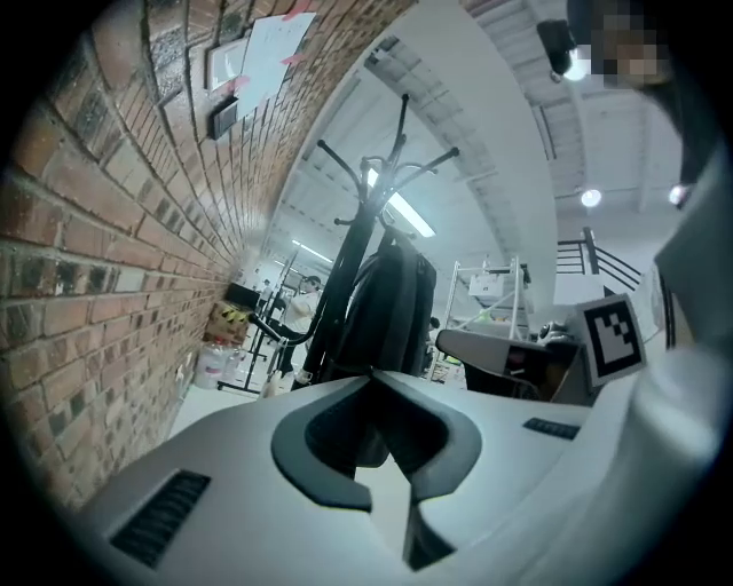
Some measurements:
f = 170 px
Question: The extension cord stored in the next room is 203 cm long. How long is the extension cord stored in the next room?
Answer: 203 cm

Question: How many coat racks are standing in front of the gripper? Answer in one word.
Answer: One

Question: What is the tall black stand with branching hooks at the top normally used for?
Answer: It is used for hanging up coats, hats and bags.

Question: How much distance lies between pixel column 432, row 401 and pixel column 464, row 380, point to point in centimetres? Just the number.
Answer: 143.3

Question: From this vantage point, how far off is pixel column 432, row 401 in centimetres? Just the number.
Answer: 6.9

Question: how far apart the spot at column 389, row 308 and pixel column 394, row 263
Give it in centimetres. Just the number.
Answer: 7.7

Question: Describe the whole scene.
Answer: A fisheye view looks past a pale gripper with dark jaws into a bright indoor workspace. A brick wall runs along the left, and a dark stand with dark items hanging on it is in the middle. Shelving, a black-and-white square marker and ceiling lights are on the right, with people in the background.

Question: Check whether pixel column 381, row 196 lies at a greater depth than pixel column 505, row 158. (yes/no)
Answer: no

